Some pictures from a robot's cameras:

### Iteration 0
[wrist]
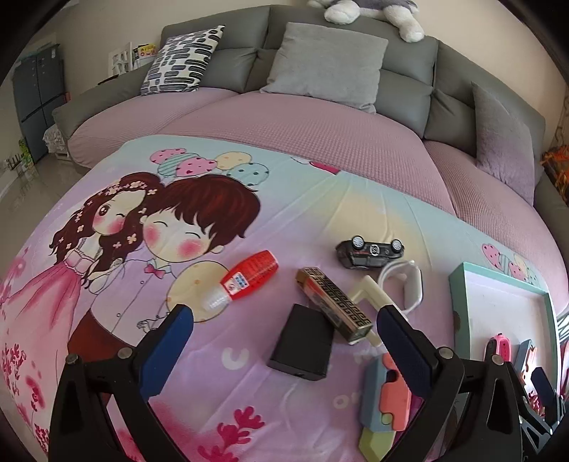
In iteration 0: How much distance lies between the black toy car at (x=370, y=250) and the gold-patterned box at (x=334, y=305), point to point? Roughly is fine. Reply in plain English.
Taking depth into account, the black toy car at (x=370, y=250) and the gold-patterned box at (x=334, y=305) are 7 centimetres apart.

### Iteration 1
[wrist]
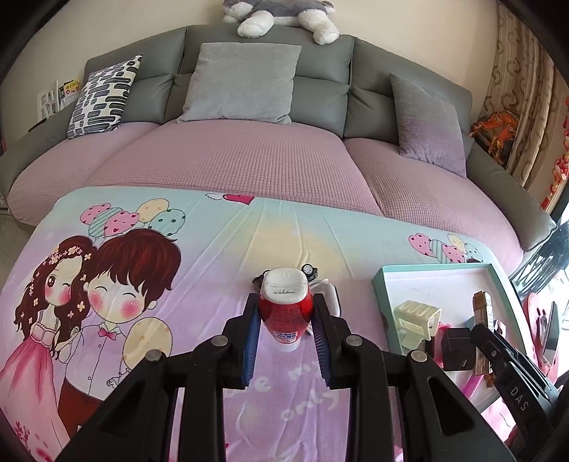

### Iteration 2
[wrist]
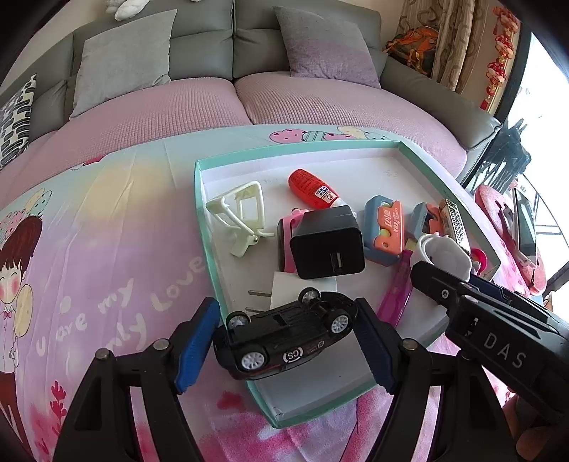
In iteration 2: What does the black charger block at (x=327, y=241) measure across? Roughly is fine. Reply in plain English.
The real-world width of the black charger block at (x=327, y=241) is close to 4 centimetres.
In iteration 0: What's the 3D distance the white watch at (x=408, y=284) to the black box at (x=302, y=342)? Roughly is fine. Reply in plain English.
Measured in 3D, the distance from the white watch at (x=408, y=284) to the black box at (x=302, y=342) is 13 centimetres.
